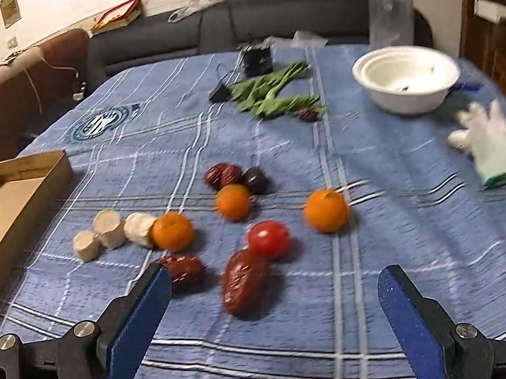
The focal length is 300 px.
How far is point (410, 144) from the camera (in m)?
0.32
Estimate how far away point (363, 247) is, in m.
0.22
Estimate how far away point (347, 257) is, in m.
0.22
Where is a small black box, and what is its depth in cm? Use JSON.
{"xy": [257, 59], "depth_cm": 52.6}
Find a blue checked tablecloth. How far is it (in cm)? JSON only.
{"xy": [327, 377], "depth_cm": 14.2}
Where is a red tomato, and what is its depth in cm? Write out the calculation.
Location: (269, 239)
Edges: (246, 246), (291, 235)
Size in pixels = sqrt((291 - 246)^2 + (246 - 235)^2) = 46 px
True size ≈ 3.3 cm
Depth = focal length * true size / size in pixels = 300 * 3.3 / 46 = 21.5 cm
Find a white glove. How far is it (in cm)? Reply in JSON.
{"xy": [495, 145], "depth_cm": 26.0}
